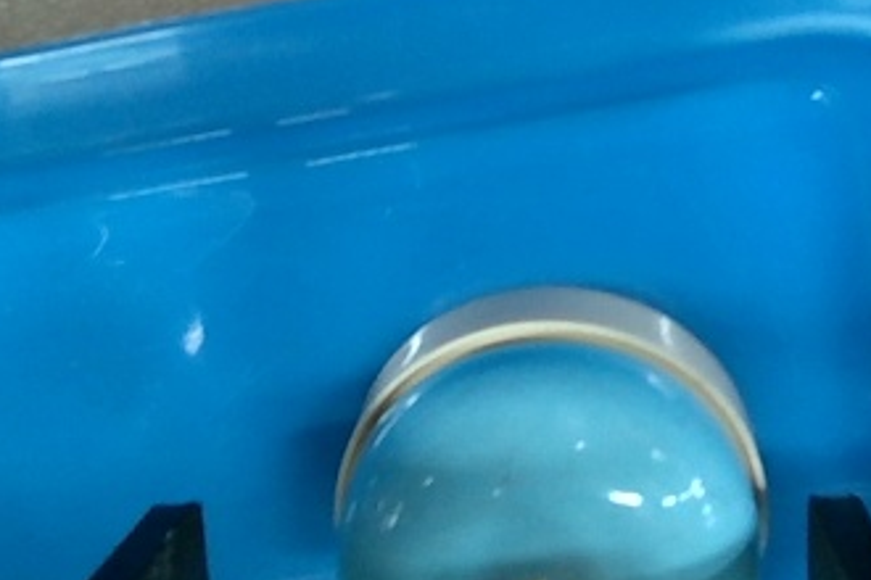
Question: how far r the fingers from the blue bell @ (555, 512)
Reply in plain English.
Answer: Straight-line range from the fingertips to the blue bell @ (555, 512): 0.043 m.

